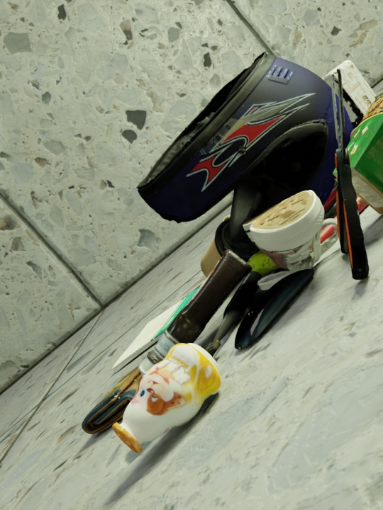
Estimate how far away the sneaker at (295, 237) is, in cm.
79.4
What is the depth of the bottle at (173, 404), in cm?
61.5
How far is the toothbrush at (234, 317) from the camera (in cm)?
83.2
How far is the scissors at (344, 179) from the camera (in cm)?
66.0
